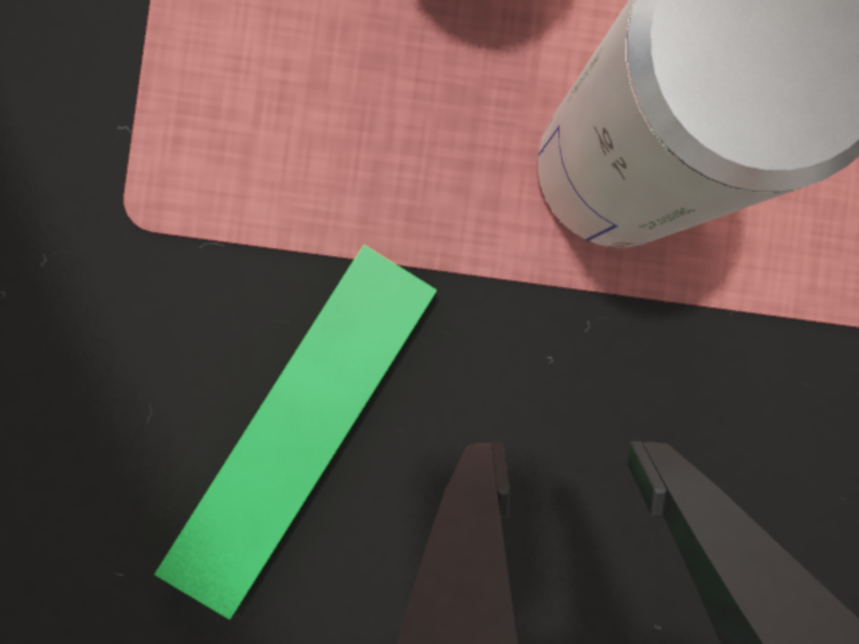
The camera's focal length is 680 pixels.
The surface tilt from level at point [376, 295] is 0°.
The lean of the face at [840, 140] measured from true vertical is 90°.
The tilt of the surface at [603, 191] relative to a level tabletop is 90°.
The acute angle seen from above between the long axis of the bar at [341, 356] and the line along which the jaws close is 57°.
